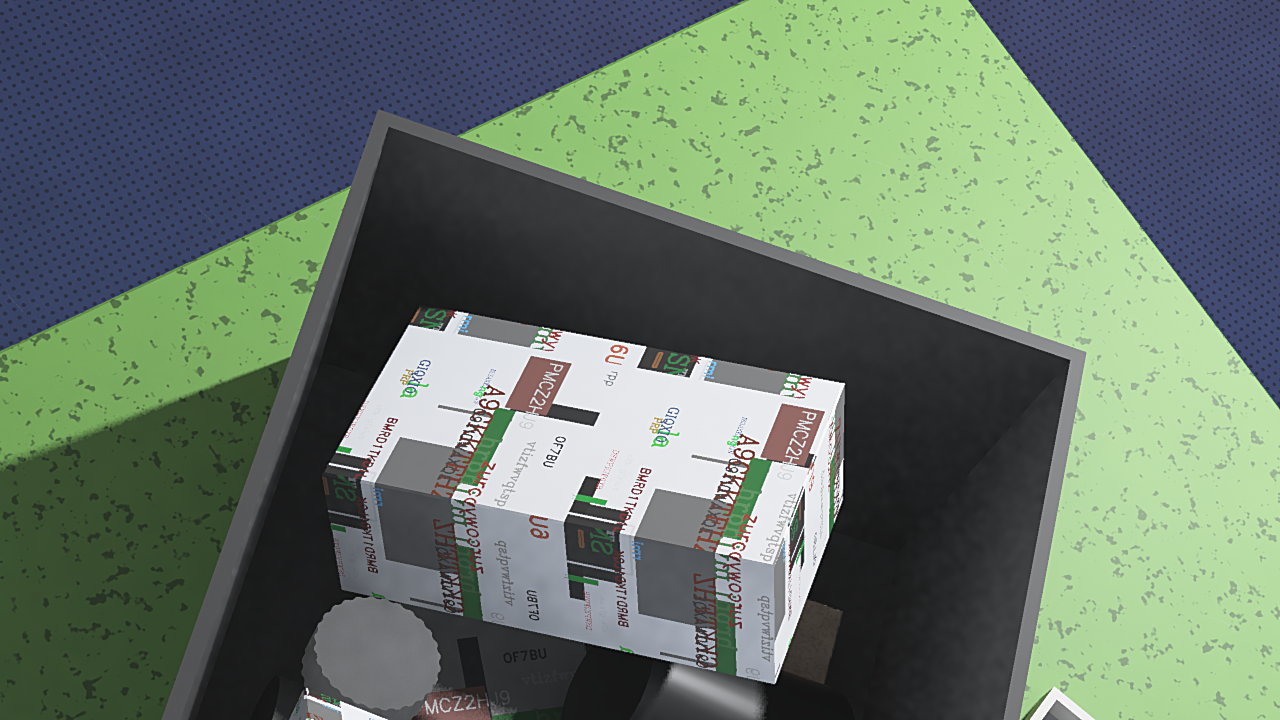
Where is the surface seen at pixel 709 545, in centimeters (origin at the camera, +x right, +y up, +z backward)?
(2.5, -6.7, -93.5)

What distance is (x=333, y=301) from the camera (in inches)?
41.92

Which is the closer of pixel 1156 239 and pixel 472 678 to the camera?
pixel 472 678

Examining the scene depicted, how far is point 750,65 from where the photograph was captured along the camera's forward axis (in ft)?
4.361

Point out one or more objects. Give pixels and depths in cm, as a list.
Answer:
- box (590, 490): 95.9 cm

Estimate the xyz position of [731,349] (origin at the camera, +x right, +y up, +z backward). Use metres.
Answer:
(0.039, 0.004, -1.095)

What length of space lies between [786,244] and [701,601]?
0.371 metres

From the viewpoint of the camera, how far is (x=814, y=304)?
1.046 metres

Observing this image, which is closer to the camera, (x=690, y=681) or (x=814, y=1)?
(x=690, y=681)

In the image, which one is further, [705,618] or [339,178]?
[339,178]

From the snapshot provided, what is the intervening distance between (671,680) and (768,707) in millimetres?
47

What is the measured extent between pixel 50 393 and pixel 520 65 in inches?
45.84

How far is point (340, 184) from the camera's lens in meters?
2.189

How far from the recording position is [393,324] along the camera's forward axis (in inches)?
45.23

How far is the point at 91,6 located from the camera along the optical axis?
2.206 m

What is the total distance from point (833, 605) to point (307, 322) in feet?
1.144

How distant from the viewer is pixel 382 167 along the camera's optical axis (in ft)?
3.396

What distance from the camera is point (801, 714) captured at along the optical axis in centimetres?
108.2
